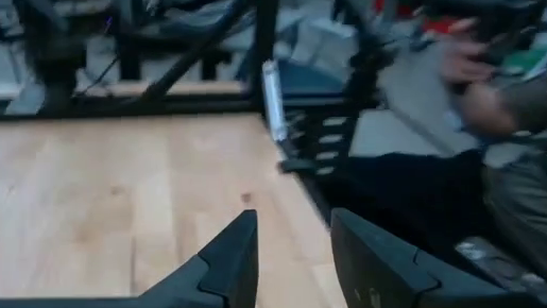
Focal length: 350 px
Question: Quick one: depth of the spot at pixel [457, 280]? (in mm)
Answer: 62 mm

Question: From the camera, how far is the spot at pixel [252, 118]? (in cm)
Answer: 68.5 cm

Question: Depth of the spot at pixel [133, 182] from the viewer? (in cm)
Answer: 46.9 cm

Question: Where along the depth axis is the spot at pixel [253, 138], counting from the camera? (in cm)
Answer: 61.2 cm

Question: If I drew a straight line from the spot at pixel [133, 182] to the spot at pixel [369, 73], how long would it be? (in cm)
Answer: 50.9 cm

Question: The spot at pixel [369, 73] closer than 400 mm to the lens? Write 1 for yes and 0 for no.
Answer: 0

